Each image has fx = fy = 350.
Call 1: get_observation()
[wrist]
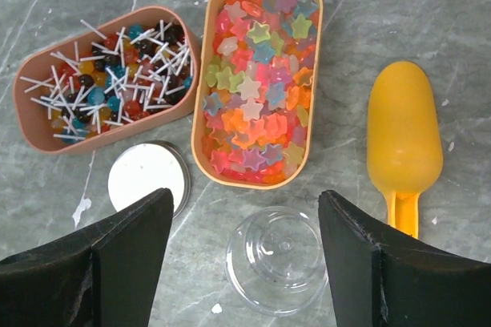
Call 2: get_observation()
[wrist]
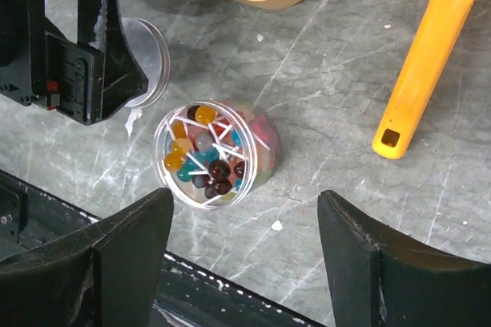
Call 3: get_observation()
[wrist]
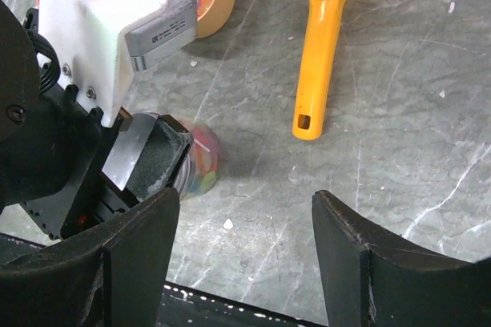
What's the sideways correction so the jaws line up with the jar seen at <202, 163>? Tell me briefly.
Maybe 44 mm to the left.

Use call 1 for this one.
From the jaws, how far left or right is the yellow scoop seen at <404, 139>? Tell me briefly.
122 mm to the right, roughly.

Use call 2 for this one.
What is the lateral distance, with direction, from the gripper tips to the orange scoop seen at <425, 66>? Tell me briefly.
Close to 109 mm to the right.

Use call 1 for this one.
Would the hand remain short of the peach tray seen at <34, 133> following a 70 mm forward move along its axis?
yep

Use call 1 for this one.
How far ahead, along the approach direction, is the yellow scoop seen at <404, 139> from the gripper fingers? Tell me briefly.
107 mm or so.

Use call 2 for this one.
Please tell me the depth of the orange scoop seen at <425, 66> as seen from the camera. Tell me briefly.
Around 215 mm.

